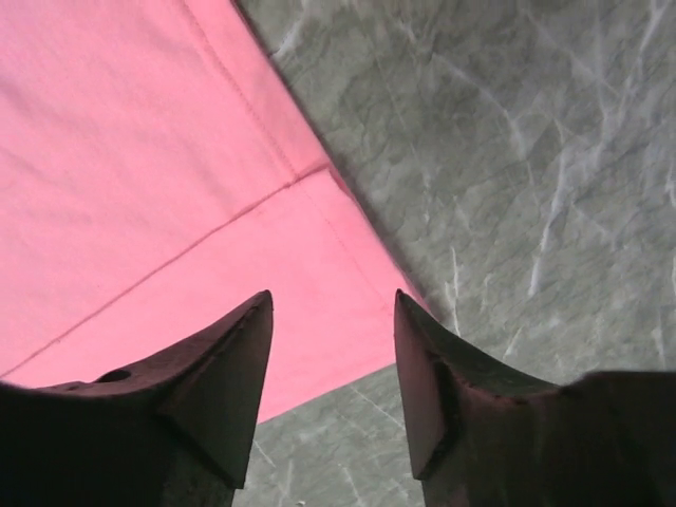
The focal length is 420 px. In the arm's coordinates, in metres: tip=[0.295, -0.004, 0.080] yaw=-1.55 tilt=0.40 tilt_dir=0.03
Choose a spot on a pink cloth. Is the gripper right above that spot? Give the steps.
Pink cloth: at (170, 190)
Spot straight below the gripper: (337, 223)
Offset right in the picture ≈ -0.082 m
Offset up in the picture ≈ 0.019 m
Picture right, in the arm's axes = (cos(yaw), sin(yaw)) = (cos(-1.55), sin(-1.55)) = (0.021, -1.000)
Picture up, in the arm's axes = (-sin(yaw), cos(yaw)) = (1.000, 0.021)
Move = offset right · picture right + offset up · picture up = -0.082 · (0.021, -1.000) + 0.019 · (1.000, 0.021) = (0.017, 0.082) m
Goal = tip + move = (0.295, -0.004) + (0.017, 0.082) = (0.312, 0.078) m
Length of the move = √(0.017² + 0.082²) = 0.084 m
Lined up (within 0.02 m)? 0.084 ≥ 0.02, so no
